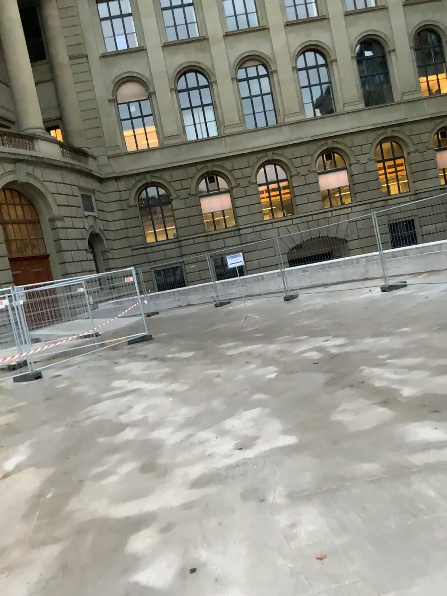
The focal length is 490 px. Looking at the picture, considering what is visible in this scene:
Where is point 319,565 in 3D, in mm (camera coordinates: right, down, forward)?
(433, 1229, 2215)

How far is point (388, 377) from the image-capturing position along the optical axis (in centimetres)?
497

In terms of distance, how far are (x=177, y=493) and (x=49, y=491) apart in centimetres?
118

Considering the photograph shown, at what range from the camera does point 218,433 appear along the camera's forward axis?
4.37 metres

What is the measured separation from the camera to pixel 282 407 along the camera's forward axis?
4750mm

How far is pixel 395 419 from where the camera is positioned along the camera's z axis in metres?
3.81

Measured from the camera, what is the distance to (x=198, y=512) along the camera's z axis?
2955 mm

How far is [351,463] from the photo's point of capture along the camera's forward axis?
10.5 ft

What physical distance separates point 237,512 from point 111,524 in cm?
81

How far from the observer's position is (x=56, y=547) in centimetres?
292

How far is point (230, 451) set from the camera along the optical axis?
3.86m

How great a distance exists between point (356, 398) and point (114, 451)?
7.37 ft

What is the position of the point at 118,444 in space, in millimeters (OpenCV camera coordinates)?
(-960, 1418, 4574)

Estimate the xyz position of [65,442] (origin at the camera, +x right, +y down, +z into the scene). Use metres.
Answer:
(-1.58, 1.52, 4.97)

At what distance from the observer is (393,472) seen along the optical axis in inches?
116
